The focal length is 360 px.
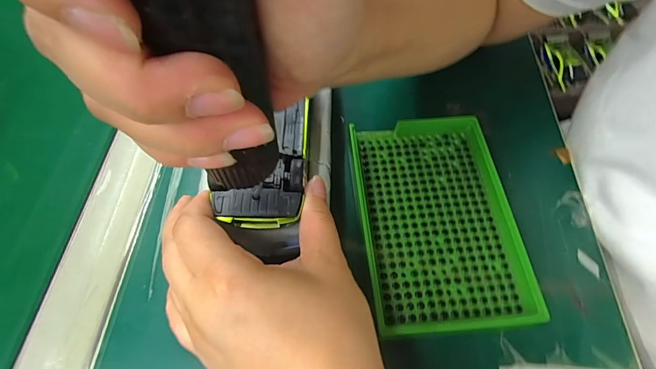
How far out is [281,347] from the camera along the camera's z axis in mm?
141

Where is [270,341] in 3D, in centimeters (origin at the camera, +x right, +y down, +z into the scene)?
(-2.2, 6.1, 14.1)

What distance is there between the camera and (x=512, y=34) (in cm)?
27.7

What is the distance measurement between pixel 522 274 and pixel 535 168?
9.5 centimetres

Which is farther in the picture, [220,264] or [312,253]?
[312,253]

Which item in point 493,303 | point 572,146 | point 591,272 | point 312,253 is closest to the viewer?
point 312,253

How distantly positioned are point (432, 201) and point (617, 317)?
0.403 feet

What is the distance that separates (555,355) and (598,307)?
0.136ft

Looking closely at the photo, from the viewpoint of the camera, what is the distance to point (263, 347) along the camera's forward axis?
0.14 m

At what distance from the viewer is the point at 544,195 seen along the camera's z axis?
0.830ft

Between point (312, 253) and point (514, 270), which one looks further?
point (514, 270)

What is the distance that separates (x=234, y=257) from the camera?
0.15 meters

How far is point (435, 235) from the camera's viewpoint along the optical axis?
0.734ft

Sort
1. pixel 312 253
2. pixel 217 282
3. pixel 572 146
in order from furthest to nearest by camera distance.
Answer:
pixel 572 146 → pixel 312 253 → pixel 217 282

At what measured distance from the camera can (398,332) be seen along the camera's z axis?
18.8 centimetres

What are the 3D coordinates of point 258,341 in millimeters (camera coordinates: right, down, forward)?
(-27, 61, 142)

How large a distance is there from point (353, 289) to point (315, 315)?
0.03 metres

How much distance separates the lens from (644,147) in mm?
211

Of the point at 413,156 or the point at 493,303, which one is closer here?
the point at 493,303

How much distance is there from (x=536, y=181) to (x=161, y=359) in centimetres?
26.9

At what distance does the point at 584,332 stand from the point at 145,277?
260 millimetres

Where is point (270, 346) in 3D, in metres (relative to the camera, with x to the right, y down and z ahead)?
(-0.022, 0.063, 0.141)

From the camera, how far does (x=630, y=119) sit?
214 mm
